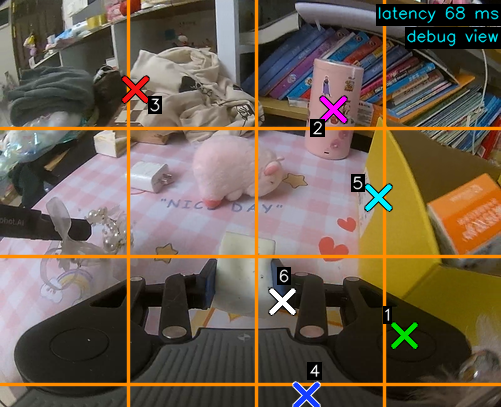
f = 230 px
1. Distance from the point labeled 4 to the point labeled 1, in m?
0.035 m or so.
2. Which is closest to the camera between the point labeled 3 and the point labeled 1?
The point labeled 1 is closer.
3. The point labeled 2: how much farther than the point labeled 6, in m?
0.224 m.
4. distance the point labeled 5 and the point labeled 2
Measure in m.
0.183 m or so.
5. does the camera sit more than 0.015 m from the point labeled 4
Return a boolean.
True
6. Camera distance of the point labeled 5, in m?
Somewhere near 0.204 m.
